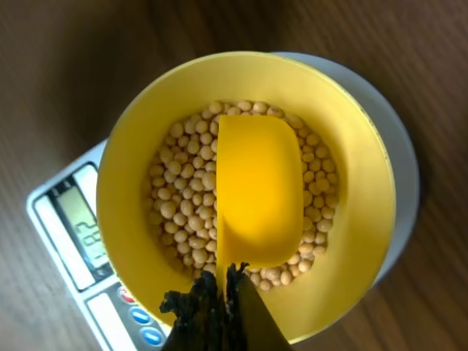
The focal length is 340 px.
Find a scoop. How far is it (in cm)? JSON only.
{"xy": [258, 164], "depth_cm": 12.2}
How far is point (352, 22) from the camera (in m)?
0.206
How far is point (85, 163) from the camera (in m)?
0.209
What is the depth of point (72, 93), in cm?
22.8
